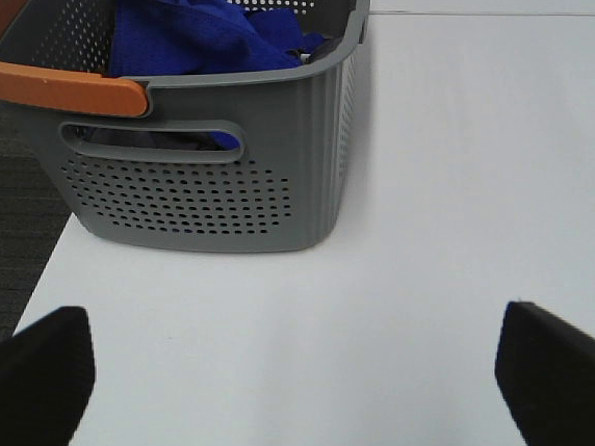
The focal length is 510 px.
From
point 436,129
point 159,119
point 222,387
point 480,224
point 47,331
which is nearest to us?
point 47,331

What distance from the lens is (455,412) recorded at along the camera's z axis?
35.6cm

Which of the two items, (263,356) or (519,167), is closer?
(263,356)

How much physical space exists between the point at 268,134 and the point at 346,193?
6.80 inches

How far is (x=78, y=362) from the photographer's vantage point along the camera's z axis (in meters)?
0.113

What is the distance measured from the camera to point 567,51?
0.605 m

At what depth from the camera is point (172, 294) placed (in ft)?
1.392

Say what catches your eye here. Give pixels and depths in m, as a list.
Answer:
- grey perforated basket (203, 193): 0.374 m
- orange handle (52, 82): 0.294 m
- deep-blue towel (188, 32): 0.453 m

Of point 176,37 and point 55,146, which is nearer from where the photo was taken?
point 55,146

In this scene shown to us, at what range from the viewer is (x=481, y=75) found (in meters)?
0.584

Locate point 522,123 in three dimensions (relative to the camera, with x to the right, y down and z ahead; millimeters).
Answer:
(233, -103, 532)

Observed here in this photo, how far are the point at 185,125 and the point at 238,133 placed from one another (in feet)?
0.107

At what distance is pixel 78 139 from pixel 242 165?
112mm

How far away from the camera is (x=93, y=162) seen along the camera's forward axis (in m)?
0.360

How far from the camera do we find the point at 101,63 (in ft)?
1.685

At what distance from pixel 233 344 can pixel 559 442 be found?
314mm

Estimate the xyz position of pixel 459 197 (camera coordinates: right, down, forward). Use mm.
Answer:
(149, -24, 474)

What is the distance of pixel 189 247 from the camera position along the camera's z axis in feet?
1.436
